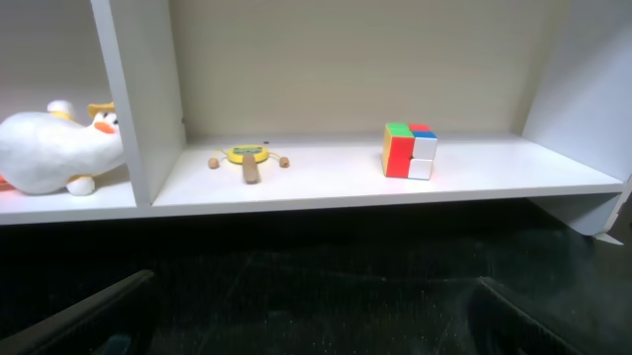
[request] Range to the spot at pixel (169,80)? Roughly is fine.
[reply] 39 cm
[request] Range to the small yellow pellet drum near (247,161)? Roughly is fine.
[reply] 37 cm
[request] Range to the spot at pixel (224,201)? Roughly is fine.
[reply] 31 cm
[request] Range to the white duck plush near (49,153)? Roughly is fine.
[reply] 29 cm
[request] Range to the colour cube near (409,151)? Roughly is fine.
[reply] 36 cm
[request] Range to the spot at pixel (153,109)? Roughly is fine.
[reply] 33 cm
